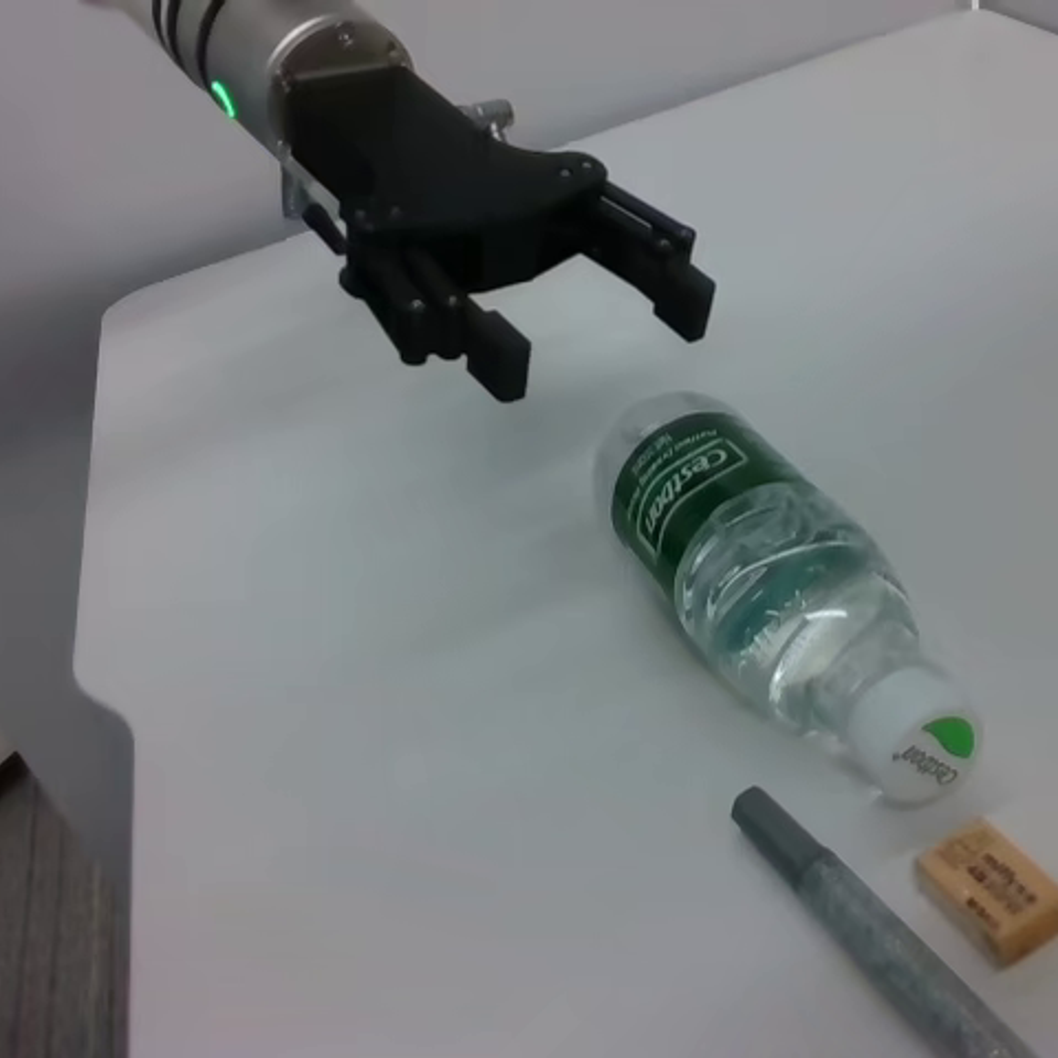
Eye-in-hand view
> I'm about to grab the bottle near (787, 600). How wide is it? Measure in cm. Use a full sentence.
The bottle near (787, 600) is roughly 5.8 cm across.
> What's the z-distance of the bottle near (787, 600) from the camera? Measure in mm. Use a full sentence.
In camera coordinates, the bottle near (787, 600) has a depth of 369 mm.
